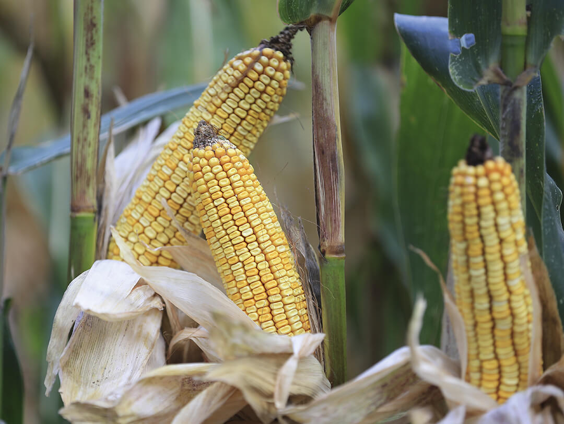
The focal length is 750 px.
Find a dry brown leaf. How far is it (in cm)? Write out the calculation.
Pixel: (186, 291)
Opposite edges: (112, 233), (257, 327)
Size in the image = sqrt((257 - 112)^2 + (327 - 233)^2) = 173 px
Real size: about 10.5 cm
Distance from the camera = focal length * real size / size in the image = 750 * 10.5 / 173 = 45.5 cm
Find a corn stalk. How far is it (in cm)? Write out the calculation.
Pixel: (330, 195)
Opposite edges: (324, 16), (336, 383)
Size in the image = sqrt((336 - 324)^2 + (383 - 16)^2) = 367 px
Real size: about 21.8 cm
Distance from the camera = focal length * real size / size in the image = 750 * 21.8 / 367 = 44.6 cm
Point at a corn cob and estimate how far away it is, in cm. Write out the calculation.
Pixel: (491, 272)
Opposite edges: (477, 137), (502, 401)
Size in the image = sqrt((502 - 477)^2 + (401 - 137)^2) = 265 px
Real size: about 13.5 cm
Distance from the camera = focal length * real size / size in the image = 750 * 13.5 / 265 = 38.2 cm
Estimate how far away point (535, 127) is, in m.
0.466
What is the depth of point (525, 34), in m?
0.411
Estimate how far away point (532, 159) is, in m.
0.469
